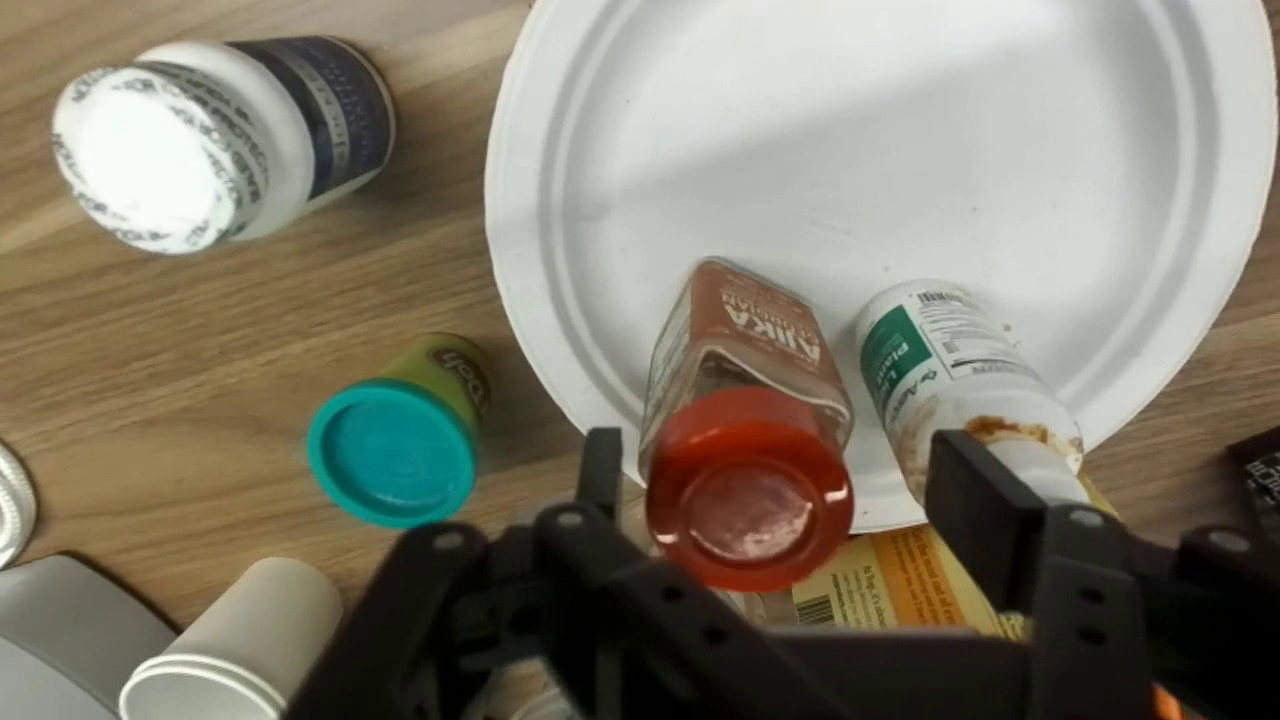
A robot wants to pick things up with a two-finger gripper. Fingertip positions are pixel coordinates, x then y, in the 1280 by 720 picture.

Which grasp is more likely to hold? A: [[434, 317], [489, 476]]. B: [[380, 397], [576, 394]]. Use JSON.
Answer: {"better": "A", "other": "finger_hits_object"}

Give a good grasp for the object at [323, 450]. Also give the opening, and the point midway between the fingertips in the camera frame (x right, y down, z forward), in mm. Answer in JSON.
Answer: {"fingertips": [[330, 349], [516, 466]], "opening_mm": 72, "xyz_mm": [-72, 15, 245]}

